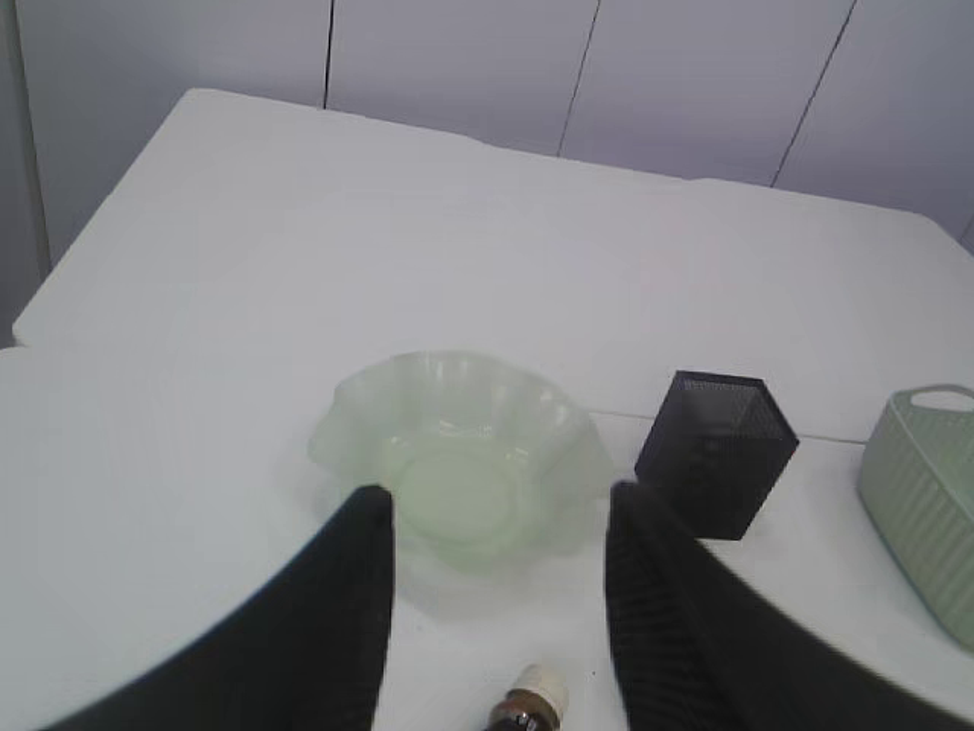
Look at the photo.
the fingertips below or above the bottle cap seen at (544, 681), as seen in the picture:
Above
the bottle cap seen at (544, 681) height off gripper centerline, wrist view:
Down 26 cm
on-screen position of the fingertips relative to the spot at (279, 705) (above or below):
Above
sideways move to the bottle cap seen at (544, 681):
Right 3 cm
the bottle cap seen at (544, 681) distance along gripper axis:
23 cm
